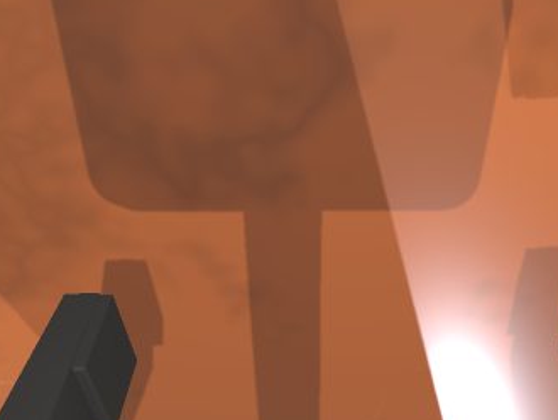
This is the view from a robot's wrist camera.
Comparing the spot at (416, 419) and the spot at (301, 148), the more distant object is the spot at (416, 419).
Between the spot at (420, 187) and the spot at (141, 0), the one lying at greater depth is the spot at (420, 187).
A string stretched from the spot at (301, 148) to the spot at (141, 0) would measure 4.0 cm.
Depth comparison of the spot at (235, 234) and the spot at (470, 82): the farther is the spot at (235, 234).
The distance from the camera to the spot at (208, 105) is 11.1 cm.
